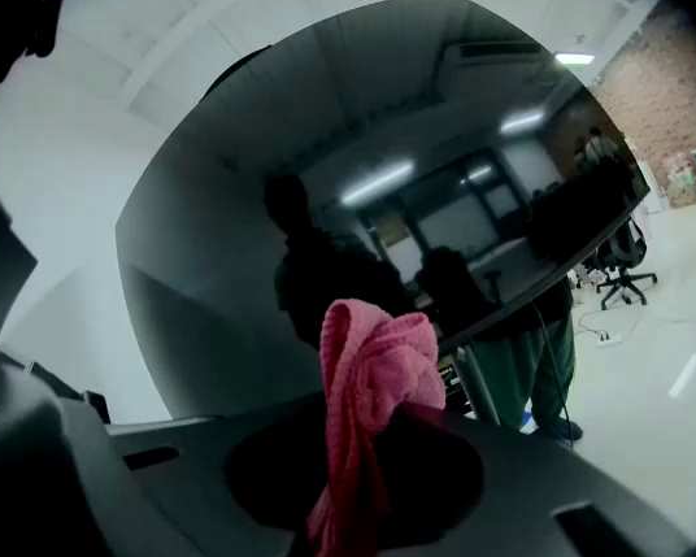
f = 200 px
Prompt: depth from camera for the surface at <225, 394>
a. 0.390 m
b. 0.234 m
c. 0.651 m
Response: c

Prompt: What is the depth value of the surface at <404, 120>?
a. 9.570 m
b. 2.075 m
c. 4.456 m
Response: b

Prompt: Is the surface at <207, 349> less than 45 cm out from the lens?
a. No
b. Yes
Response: a

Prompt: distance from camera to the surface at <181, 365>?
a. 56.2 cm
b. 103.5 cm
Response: a

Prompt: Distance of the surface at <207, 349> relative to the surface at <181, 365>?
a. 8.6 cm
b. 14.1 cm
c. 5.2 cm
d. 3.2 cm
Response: b

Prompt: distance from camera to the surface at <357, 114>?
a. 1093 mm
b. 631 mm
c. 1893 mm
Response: c

